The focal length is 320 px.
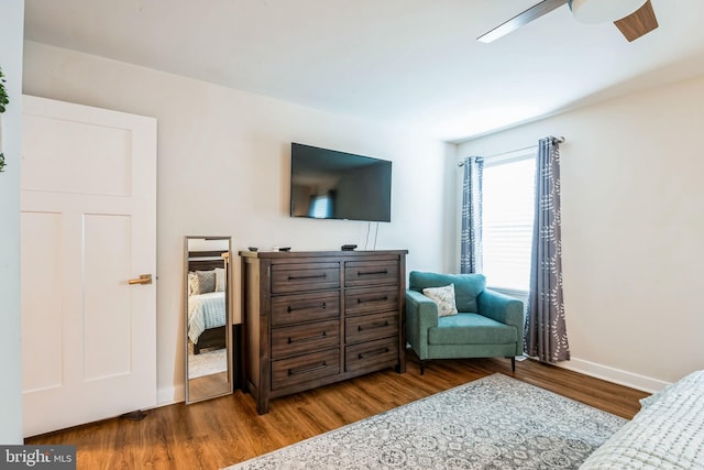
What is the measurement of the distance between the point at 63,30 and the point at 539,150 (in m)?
3.92

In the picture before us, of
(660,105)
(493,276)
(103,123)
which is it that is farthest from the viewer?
(493,276)

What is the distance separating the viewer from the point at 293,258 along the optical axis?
97.1 inches

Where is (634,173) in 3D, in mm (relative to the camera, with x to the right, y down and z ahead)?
(2439, -533, 2750)

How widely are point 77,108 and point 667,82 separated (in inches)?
172

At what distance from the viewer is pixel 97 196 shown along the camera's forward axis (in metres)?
2.15

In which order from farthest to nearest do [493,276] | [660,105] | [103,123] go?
[493,276] > [660,105] > [103,123]

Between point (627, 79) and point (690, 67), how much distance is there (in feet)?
1.15

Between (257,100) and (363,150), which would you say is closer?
(257,100)

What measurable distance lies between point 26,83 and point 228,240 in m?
1.58

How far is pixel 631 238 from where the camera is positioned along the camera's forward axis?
9.04 ft

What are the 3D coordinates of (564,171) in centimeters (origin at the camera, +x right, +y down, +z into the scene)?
(213, -64, 318)

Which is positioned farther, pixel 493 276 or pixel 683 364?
pixel 493 276

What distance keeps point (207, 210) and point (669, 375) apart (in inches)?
155

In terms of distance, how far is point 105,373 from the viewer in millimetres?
2156

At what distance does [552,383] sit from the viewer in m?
2.78

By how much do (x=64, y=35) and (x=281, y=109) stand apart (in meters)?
1.49

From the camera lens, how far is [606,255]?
9.52 feet

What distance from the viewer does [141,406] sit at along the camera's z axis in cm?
227

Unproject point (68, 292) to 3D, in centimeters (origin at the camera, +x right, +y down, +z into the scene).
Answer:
(-182, 37, 205)

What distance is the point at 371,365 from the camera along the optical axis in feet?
9.42

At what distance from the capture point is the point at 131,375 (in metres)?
2.24
